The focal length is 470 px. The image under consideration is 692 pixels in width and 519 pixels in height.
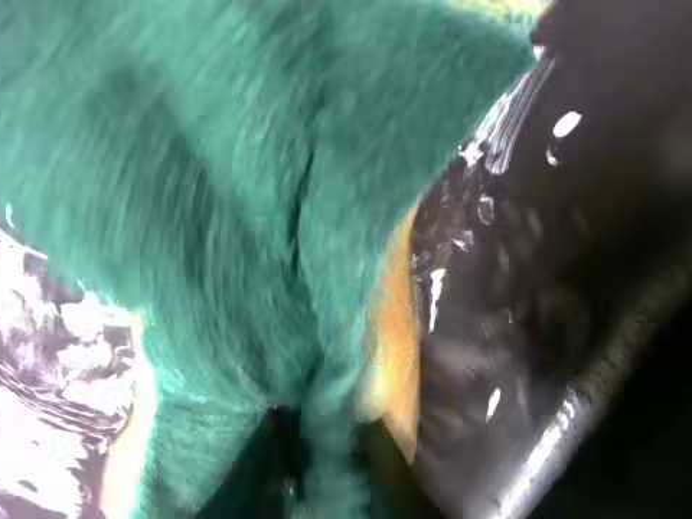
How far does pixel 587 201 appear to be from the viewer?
86 mm

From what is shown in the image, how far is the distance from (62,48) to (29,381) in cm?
7.5

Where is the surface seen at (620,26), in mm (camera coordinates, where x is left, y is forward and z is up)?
(-42, 74, 36)

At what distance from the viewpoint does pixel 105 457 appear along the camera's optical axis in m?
0.114

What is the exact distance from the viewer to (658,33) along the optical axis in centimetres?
7.4

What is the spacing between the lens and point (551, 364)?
0.100m

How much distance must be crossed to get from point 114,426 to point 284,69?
0.090 meters

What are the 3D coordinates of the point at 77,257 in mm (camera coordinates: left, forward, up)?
(54, 92, 0)

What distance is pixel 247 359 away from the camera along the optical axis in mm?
96

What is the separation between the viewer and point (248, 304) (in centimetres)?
9.5

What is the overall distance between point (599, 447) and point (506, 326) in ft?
0.133

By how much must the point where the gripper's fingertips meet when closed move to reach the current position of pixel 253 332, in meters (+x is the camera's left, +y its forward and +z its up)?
(0.014, 0.000, 0.019)

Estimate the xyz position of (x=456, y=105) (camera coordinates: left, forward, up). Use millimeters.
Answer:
(-19, 83, 27)

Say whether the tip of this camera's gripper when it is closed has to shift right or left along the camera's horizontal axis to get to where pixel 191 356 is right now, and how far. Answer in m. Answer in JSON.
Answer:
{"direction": "left", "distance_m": 0.027}

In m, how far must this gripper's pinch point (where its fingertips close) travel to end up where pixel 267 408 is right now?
0.012

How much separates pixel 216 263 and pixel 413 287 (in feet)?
0.130

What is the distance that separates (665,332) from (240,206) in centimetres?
8.9

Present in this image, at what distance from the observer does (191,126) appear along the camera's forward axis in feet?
0.277

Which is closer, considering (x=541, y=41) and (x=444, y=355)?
(x=541, y=41)

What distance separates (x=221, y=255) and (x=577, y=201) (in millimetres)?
68

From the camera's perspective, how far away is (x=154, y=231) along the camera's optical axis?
9.0 centimetres

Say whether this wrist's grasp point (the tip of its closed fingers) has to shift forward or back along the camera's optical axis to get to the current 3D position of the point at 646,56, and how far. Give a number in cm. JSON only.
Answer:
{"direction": "back", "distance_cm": 2.0}

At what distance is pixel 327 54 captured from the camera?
0.080 m
